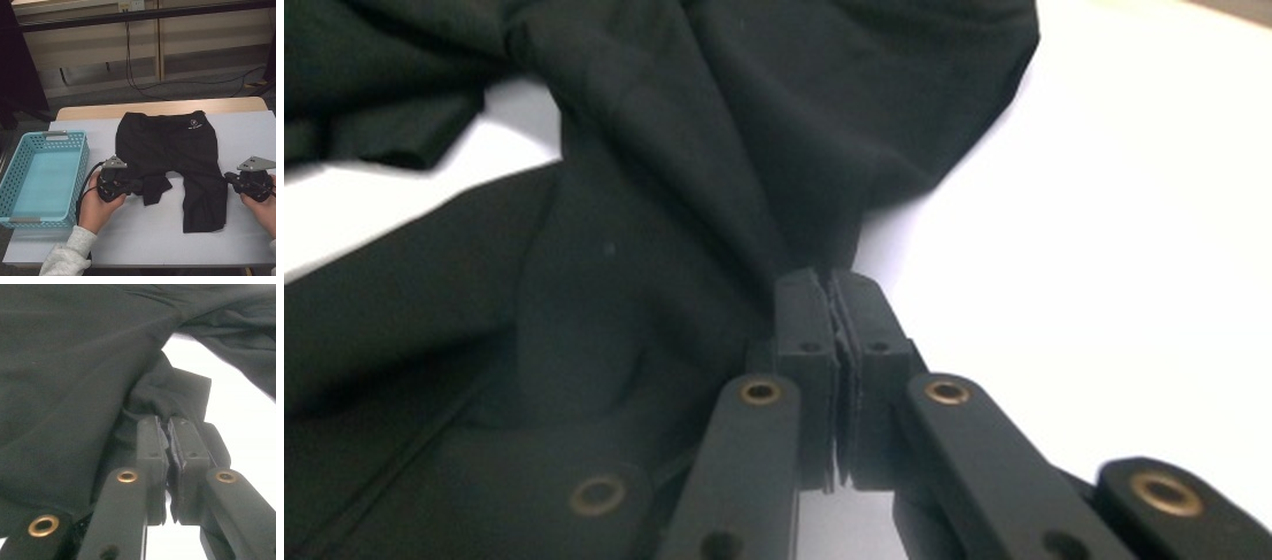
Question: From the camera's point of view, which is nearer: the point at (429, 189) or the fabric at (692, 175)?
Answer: fabric at (692, 175)

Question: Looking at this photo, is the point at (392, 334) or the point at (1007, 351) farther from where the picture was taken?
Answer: point at (1007, 351)

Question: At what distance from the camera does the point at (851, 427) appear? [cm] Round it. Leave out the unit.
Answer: 8

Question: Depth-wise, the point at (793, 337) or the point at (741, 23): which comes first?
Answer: point at (793, 337)

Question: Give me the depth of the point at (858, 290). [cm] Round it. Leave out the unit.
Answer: 10

